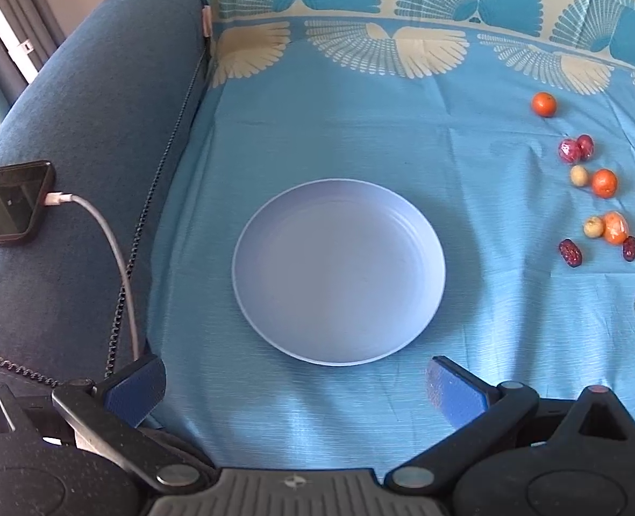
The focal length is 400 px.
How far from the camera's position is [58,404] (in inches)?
3.03

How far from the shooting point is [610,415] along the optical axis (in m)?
0.072

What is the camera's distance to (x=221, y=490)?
5.5 cm

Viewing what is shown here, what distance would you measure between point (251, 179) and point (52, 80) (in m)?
0.264

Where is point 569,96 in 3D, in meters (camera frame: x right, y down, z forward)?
(0.407, -0.258, 0.512)

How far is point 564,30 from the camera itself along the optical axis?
550 mm

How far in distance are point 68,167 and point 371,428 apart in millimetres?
346

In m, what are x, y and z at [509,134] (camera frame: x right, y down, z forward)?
(0.260, -0.166, 0.477)

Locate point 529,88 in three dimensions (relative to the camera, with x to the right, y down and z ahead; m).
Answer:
(0.332, -0.263, 0.521)

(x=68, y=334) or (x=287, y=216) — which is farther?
(x=287, y=216)

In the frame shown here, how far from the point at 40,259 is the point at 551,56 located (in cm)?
78.7

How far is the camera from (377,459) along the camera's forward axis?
303 mm

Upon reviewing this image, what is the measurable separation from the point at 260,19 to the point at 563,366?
2.120 feet

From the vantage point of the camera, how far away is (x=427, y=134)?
0.482 meters

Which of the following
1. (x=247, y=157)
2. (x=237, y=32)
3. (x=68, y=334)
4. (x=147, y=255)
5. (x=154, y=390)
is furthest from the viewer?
(x=237, y=32)

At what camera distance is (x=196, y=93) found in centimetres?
53.0

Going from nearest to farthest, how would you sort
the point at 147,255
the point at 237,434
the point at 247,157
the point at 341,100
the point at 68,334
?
the point at 68,334 < the point at 237,434 < the point at 147,255 < the point at 247,157 < the point at 341,100

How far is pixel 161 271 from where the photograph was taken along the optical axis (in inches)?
14.94

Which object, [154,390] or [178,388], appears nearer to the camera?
[154,390]

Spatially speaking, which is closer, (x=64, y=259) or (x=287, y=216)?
(x=64, y=259)

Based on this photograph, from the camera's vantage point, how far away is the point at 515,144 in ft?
1.535

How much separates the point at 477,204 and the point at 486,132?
0.415 ft

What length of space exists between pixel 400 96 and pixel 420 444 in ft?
1.439
